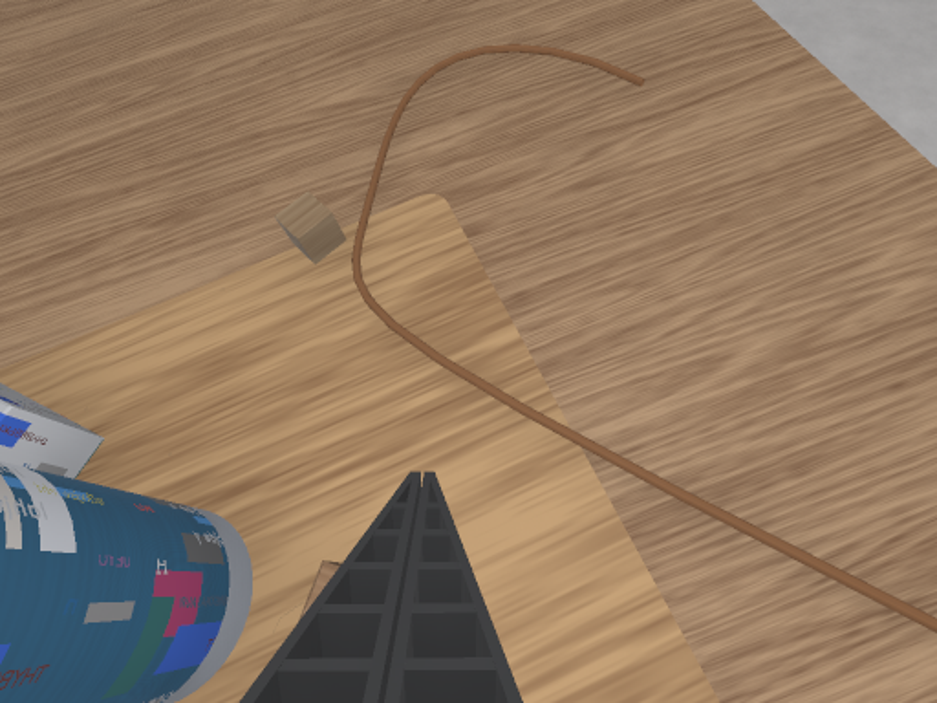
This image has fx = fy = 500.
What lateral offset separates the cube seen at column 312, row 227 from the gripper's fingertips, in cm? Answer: left by 5.5cm
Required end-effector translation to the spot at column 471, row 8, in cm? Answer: right by 1.7cm / up by 18.2cm / forward by 23.7cm
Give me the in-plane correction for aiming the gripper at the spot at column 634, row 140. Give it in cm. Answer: right by 9.4cm / up by 9.9cm
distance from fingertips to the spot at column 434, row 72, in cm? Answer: 24.0cm
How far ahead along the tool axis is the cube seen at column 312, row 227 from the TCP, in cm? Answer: 10.9cm
